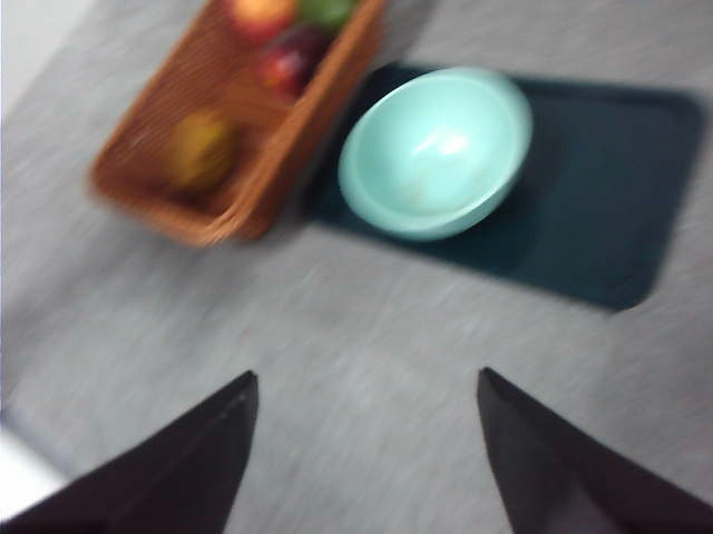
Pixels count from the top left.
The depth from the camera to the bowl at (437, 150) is 39.3 cm.
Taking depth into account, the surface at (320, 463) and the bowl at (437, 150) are 24.5 cm apart.
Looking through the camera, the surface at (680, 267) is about 30.5 cm away.
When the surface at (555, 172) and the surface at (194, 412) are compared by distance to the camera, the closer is the surface at (194, 412).
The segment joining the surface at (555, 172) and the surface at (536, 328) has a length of 11.5 cm.
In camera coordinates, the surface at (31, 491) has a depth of 40.6 cm.
